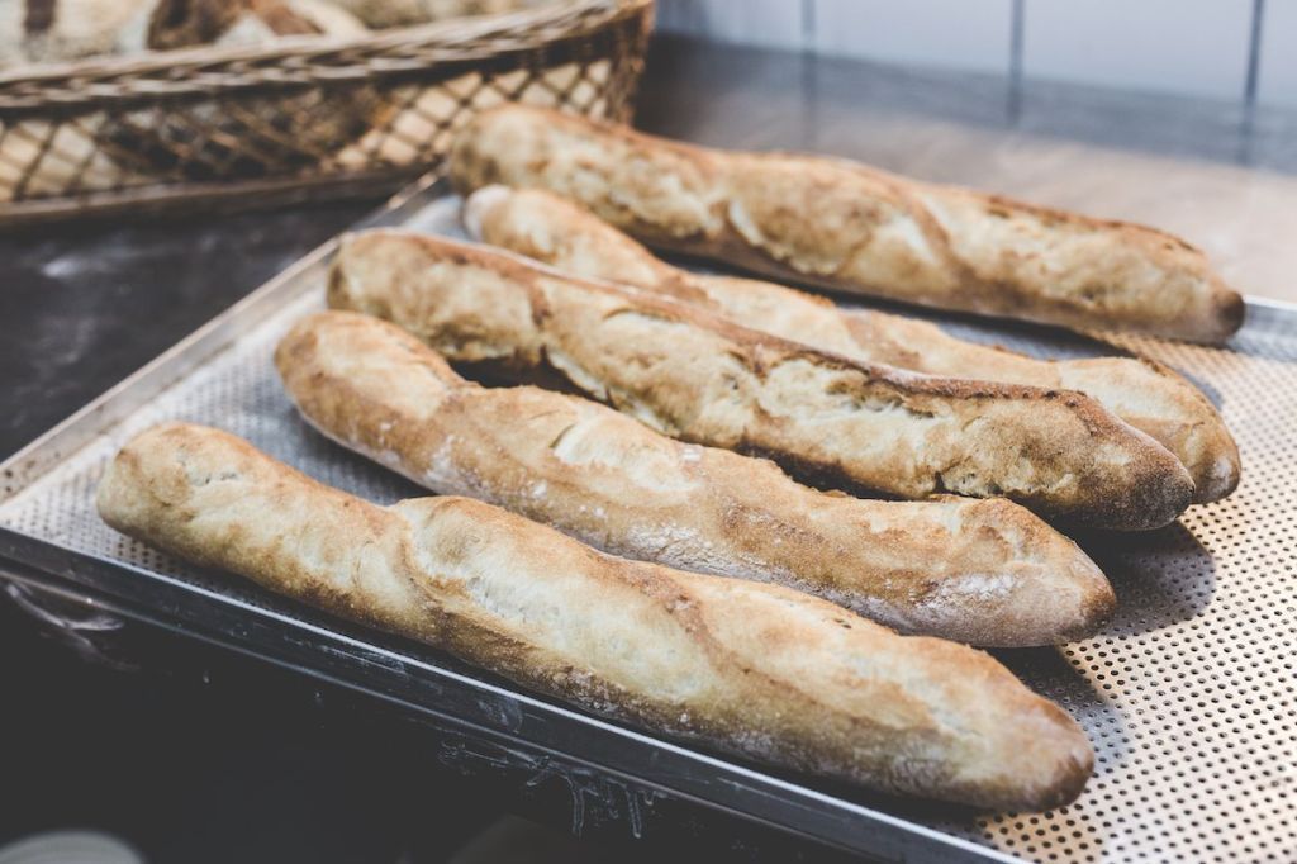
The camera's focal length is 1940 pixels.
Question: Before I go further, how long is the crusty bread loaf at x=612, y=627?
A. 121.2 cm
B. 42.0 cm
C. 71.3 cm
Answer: B. 42.0 cm

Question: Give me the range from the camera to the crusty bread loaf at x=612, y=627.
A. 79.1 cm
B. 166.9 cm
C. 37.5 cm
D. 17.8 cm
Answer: A. 79.1 cm

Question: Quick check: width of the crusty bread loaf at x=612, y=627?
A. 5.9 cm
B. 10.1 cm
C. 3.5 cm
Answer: A. 5.9 cm

